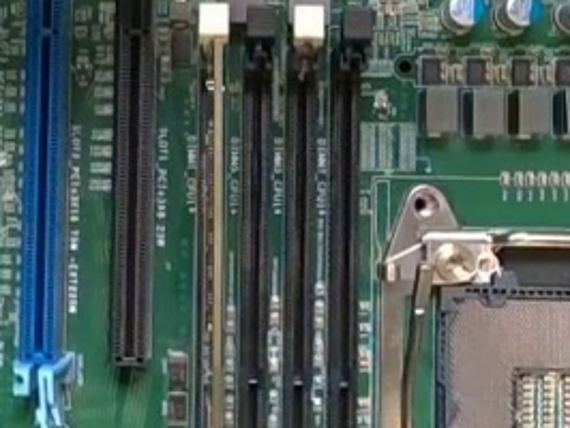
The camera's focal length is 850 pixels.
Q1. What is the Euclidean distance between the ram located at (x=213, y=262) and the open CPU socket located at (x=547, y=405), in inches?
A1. 3.3

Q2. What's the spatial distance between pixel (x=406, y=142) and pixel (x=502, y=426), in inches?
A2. 2.7

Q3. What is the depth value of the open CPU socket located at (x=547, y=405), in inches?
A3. 8.2

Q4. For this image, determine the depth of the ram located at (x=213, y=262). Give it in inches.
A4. 7.6

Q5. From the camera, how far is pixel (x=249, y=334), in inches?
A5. 7.9

